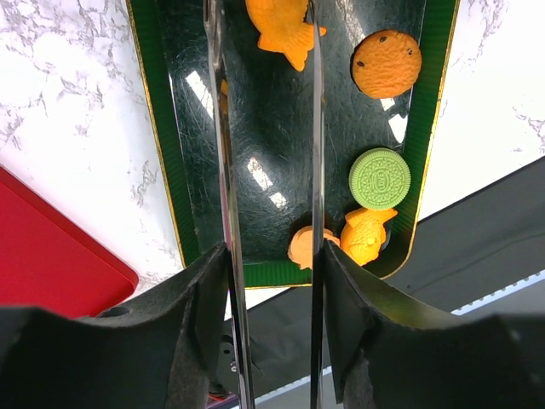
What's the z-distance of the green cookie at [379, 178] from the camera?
24.0 cm
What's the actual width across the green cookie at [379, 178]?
4.4 cm
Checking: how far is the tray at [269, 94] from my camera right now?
22.2 cm
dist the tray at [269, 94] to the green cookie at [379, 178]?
9.7 cm
